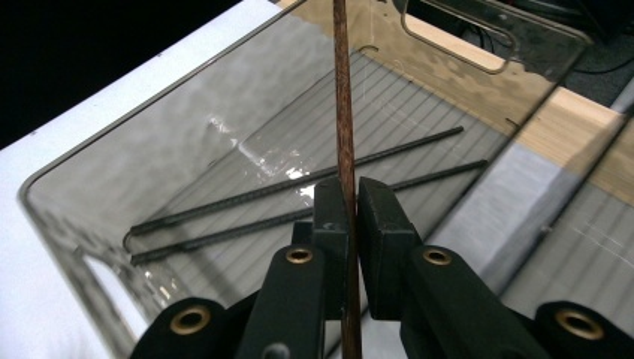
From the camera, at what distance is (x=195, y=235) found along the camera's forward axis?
0.212m

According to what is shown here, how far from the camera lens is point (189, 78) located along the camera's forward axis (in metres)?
0.183

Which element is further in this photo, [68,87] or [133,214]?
[68,87]

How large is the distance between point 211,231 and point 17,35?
0.249 m

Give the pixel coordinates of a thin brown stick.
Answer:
(343,97)

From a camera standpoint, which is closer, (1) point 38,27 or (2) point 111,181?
(2) point 111,181

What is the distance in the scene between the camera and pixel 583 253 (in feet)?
0.618

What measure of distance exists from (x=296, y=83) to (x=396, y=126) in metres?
0.085

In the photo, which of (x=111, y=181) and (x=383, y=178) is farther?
(x=383, y=178)

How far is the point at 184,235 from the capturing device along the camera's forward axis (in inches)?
8.37

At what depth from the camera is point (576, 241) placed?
0.192 m

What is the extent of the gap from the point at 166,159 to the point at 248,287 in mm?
96

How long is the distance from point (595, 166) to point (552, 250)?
0.068 m

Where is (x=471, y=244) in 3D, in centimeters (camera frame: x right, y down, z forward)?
(9.4, 3.9, 19.6)

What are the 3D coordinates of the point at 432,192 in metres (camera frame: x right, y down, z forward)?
(0.076, 0.008, 0.213)

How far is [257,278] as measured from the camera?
19.6 centimetres

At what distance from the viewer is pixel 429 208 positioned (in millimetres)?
208

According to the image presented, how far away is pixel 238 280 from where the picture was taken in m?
0.197
